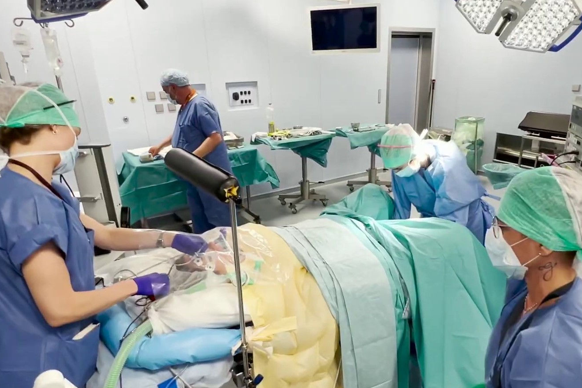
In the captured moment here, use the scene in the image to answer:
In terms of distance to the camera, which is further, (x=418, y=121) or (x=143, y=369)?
(x=418, y=121)

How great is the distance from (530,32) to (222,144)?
220 cm

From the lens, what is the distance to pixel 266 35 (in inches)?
171

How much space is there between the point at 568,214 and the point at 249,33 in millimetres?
3939

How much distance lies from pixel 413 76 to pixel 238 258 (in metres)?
5.86

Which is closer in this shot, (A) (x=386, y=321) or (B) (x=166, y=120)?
(A) (x=386, y=321)

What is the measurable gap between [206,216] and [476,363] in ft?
7.79

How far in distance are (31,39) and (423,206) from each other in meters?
3.09

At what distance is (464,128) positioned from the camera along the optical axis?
5175 millimetres

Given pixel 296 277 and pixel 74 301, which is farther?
pixel 296 277

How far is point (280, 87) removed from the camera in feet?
15.0

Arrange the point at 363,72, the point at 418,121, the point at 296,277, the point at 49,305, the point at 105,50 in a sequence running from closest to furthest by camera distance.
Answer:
the point at 49,305 → the point at 296,277 → the point at 105,50 → the point at 363,72 → the point at 418,121

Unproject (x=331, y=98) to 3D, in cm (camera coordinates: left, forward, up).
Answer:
(-52, 500, 122)

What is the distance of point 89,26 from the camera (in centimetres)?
345

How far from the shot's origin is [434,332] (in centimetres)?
148

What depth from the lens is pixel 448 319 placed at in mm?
1521

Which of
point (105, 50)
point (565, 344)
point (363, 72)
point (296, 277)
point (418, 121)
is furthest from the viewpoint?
point (418, 121)

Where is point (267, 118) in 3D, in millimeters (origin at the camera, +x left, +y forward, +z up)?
(268, 4521, 864)

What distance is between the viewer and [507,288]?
115 centimetres

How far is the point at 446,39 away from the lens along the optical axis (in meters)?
5.70

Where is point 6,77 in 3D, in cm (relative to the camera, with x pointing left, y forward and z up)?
(174, 248, 71)

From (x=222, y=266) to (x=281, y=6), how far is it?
12.6ft

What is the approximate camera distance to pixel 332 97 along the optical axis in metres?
5.00
